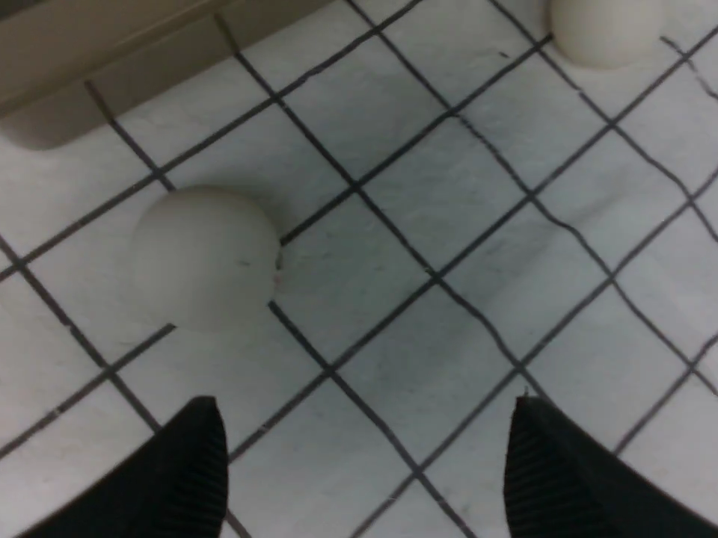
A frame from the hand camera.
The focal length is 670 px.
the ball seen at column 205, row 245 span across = 40 mm
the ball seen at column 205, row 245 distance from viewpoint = 183 mm
